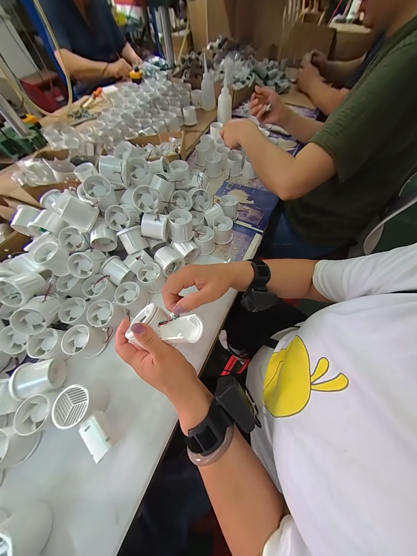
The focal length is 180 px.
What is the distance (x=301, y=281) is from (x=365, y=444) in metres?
0.245

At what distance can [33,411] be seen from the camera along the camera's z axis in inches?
10.95

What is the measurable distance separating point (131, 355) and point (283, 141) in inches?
35.56

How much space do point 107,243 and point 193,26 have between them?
1875 mm

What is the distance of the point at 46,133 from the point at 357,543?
1175 millimetres

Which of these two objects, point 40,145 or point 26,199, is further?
point 40,145

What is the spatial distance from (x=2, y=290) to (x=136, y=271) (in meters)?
0.230

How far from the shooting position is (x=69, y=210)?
0.334m

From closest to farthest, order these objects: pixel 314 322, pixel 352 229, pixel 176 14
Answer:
pixel 314 322, pixel 352 229, pixel 176 14

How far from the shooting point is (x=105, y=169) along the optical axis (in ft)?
1.168

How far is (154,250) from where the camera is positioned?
0.438 meters

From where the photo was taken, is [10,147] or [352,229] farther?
[10,147]

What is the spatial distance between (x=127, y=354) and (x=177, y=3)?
60.73 inches

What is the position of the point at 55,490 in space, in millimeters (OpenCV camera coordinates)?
(-225, 313, 259)

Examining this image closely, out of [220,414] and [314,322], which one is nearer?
[220,414]

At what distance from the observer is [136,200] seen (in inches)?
14.24

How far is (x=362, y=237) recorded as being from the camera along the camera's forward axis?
0.713 meters

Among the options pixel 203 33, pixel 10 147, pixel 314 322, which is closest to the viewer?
pixel 314 322

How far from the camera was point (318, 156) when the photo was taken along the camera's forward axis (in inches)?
13.90

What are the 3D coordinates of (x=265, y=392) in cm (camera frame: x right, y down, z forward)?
(9.9, 20.0, 30.6)

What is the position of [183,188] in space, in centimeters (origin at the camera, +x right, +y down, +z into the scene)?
(-7.2, -25.5, 49.9)

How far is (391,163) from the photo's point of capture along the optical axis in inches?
15.91

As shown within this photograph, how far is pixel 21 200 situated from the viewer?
58.0 cm
